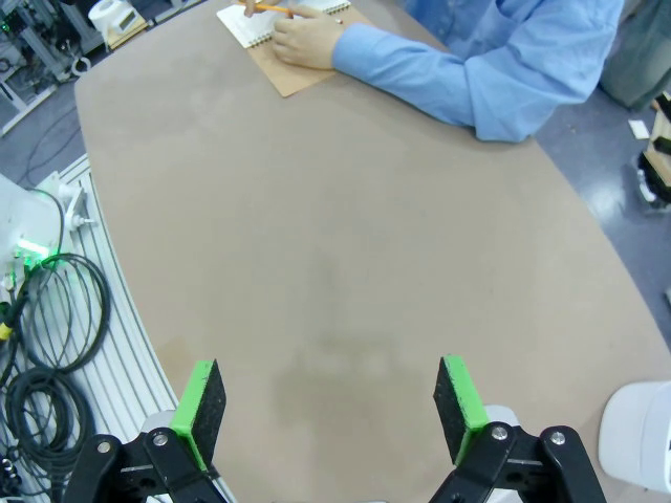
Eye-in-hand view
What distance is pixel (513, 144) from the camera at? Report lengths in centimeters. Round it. About 49 cm.
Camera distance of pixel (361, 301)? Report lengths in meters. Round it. About 0.44 m.
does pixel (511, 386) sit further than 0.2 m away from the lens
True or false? True.
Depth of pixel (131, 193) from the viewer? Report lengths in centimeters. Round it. About 49 cm.
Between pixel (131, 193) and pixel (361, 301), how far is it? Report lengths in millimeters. About 356 mm.
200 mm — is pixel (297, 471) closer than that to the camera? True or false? False.
